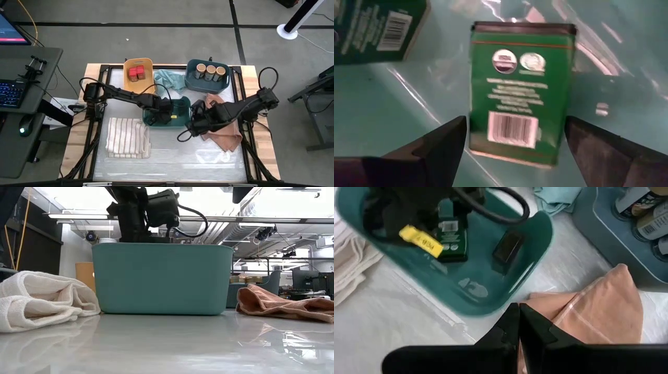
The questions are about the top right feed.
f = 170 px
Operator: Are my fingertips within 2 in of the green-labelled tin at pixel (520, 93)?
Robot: yes
